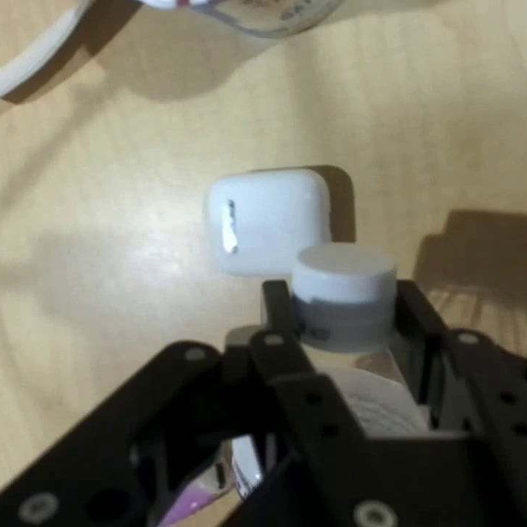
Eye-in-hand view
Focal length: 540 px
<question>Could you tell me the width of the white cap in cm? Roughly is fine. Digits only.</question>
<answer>3</answer>
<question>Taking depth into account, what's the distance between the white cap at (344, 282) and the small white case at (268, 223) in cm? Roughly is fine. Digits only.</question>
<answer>7</answer>
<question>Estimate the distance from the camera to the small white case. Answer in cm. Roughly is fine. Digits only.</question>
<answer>22</answer>
